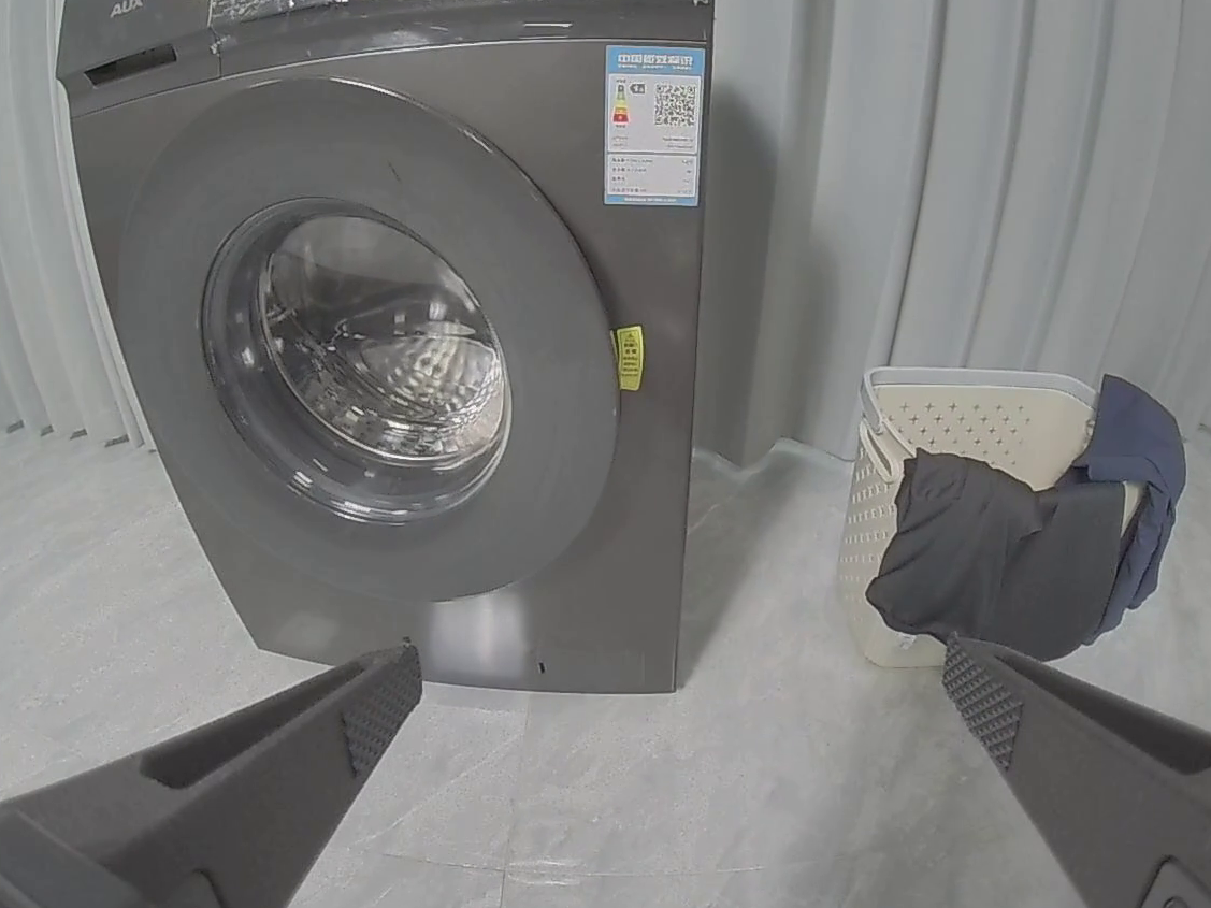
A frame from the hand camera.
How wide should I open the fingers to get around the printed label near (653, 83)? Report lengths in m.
Approximately 0.066 m.
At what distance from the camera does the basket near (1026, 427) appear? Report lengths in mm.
Approximately 791 mm.
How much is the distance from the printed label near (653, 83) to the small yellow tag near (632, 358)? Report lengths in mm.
Approximately 207 mm.
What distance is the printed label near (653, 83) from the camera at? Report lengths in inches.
Approximately 14.0 in.
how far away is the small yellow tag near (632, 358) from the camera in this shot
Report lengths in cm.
Approximately 44.6 cm.
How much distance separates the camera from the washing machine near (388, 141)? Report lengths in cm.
Approximately 33.3 cm.
